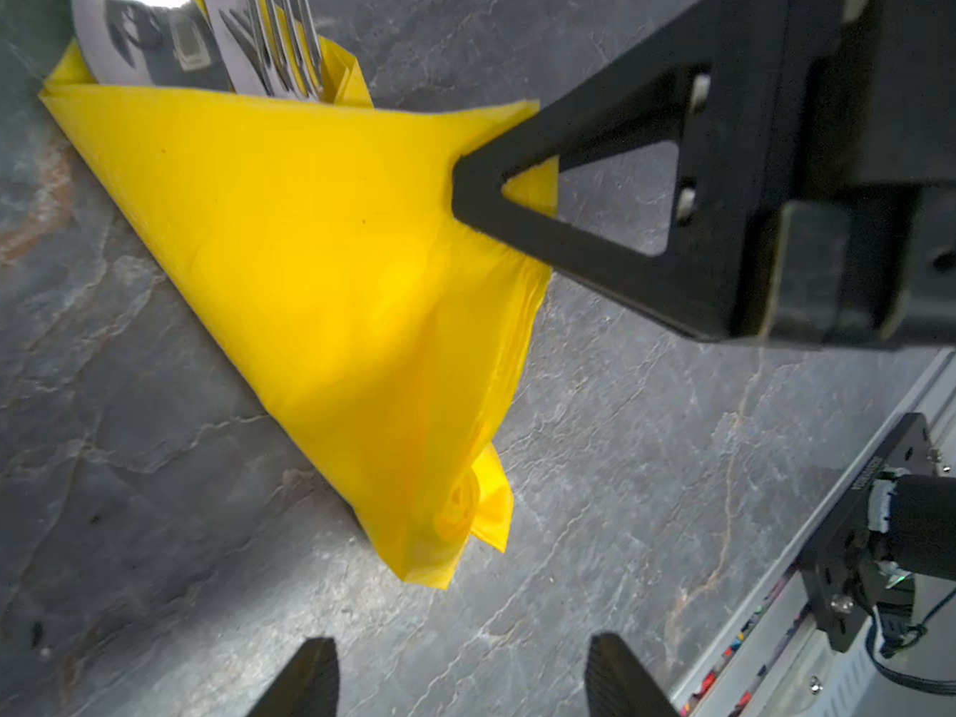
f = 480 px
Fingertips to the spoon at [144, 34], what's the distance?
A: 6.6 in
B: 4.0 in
A
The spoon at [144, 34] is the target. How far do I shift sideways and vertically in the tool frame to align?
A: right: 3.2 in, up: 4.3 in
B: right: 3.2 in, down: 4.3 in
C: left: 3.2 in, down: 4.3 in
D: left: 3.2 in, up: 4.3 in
D
